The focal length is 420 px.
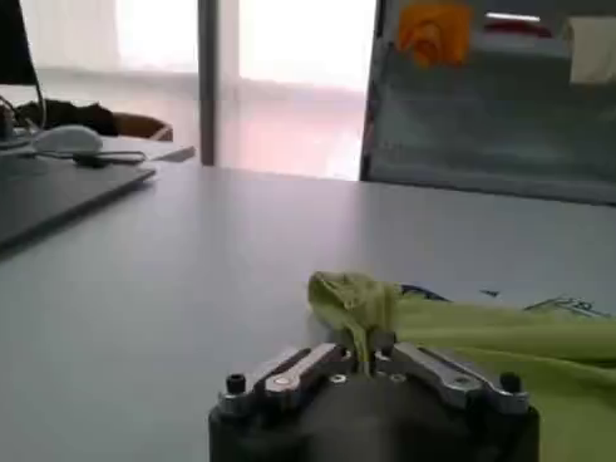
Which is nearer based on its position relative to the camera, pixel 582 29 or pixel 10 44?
pixel 10 44

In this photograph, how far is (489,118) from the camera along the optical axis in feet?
4.713

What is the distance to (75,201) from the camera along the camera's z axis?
406mm

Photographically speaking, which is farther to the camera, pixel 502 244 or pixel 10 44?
pixel 10 44

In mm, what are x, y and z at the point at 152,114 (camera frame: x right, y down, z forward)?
(-695, -521, 1910)

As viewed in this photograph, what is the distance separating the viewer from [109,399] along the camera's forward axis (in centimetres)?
18.1

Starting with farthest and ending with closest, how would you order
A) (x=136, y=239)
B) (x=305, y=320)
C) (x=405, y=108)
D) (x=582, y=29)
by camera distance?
1. (x=405, y=108)
2. (x=582, y=29)
3. (x=136, y=239)
4. (x=305, y=320)

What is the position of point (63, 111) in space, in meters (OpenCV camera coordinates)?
(-0.925, -0.454, 1.630)

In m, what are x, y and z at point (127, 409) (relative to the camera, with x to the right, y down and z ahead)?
(-0.075, 0.075, 0.176)

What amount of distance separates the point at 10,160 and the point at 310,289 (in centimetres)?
50.3

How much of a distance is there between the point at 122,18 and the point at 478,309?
202.3cm

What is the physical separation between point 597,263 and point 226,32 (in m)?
1.697

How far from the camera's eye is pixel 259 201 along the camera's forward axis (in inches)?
19.79

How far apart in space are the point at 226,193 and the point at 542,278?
0.363 metres

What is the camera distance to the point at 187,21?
1756mm

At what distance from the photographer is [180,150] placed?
0.808 metres

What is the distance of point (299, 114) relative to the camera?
1.751 meters

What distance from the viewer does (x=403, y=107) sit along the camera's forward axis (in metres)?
1.471

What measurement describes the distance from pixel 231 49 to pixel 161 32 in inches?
12.65

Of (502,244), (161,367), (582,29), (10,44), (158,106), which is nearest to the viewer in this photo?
(161,367)

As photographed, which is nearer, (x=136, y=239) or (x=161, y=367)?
(x=161, y=367)

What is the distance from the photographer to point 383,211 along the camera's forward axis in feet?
1.625

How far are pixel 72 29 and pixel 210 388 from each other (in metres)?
2.145
